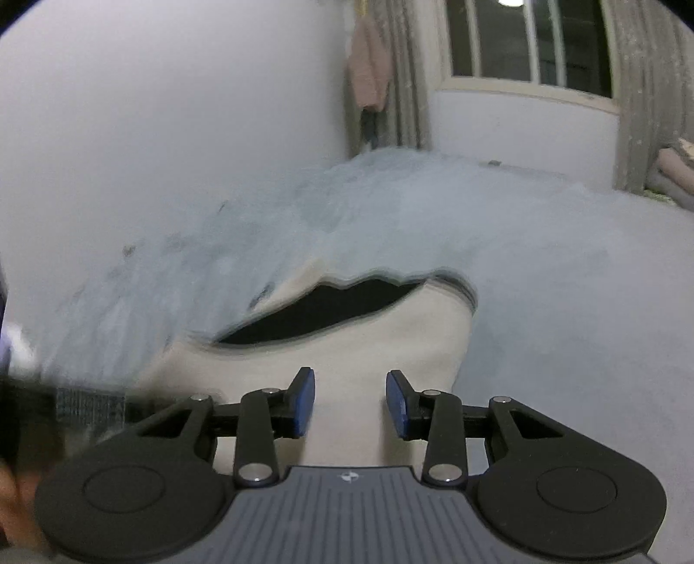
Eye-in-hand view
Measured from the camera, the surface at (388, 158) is 112 cm away.
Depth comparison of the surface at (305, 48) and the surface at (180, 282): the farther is the surface at (305, 48).
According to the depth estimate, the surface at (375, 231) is 48 cm from the camera.
